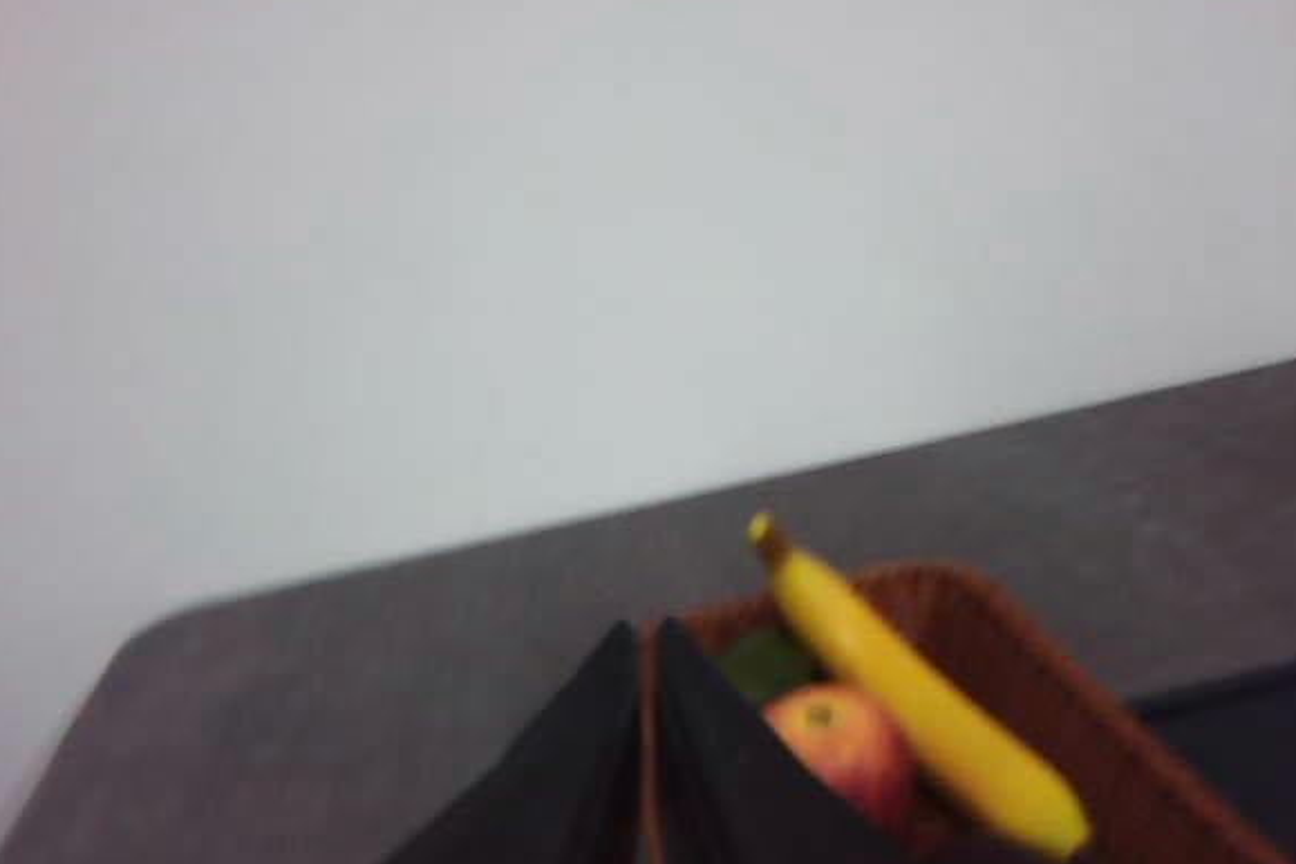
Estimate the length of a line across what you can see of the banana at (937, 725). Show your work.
Real size: about 18.1 cm
Endpoints: (763, 566), (1079, 854)
Apparent size = sqrt((1079 - 763)^2 + (854 - 566)^2) = 428 px
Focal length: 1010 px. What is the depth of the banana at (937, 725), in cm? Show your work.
Distance from the camera = focal length * real size / apparent size = 1010 * 18.1 / 428 = 42.7 cm
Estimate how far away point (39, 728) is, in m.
0.769
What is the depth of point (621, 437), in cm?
78.3
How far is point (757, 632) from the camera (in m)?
0.494
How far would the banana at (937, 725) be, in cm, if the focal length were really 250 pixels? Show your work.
Distance from the camera = focal length * real size / apparent size = 250 * 18.1 / 428 = 10.6 cm
